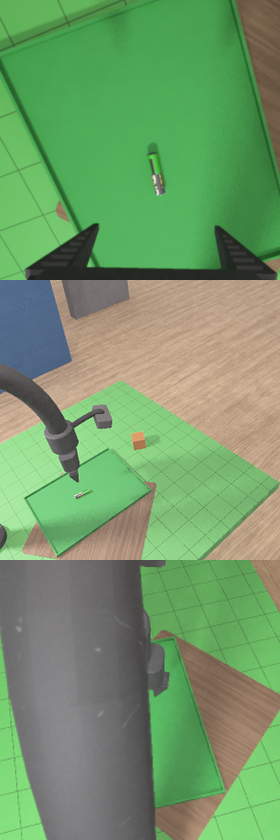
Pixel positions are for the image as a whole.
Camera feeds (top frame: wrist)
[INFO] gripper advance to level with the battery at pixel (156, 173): 0.096 m
